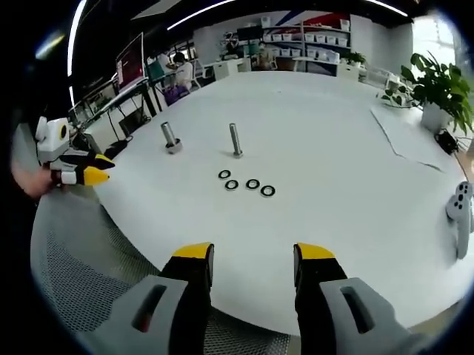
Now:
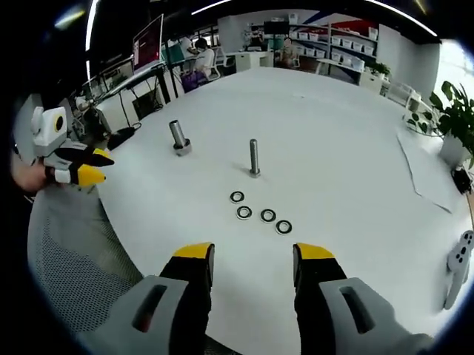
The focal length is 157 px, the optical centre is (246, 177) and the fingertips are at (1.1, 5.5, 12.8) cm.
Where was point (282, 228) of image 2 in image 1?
[266, 192]
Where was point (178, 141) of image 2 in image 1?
[169, 140]
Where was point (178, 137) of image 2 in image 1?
[169, 136]
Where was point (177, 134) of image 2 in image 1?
[168, 134]
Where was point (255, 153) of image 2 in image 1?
[235, 135]
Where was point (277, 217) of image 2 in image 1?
[261, 184]
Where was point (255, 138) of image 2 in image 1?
[234, 122]
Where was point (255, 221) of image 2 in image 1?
[242, 190]
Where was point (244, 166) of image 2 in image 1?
[228, 151]
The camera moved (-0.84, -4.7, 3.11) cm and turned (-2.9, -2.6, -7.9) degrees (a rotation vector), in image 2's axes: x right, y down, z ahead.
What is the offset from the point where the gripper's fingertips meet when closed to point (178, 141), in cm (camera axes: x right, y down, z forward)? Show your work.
Match in image 1: (169, 140)
Lens distortion: too large to triangulate
Depth by eye ≈ 26.8 cm
Right of the camera ≈ -12.9 cm
Down from the camera ≈ -6.7 cm
From the fingertips = (right, down, depth) - fingertips = (-12.9, -6.7, 26.8) - (1.1, 5.5, 12.8) = (-14.0, -12.2, 14.0) cm
Between the fingers? no
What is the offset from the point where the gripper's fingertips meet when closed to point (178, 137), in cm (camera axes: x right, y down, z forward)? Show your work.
Match in image 1: (169, 136)
Lens distortion: too large to triangulate
Depth by eye ≈ 26.2 cm
Right of the camera ≈ -12.6 cm
Down from the camera ≈ -7.4 cm
From the fingertips = (right, down, depth) - fingertips = (-12.6, -7.4, 26.2) - (1.1, 5.5, 12.8) = (-13.7, -12.9, 13.4) cm
Between the fingers? no
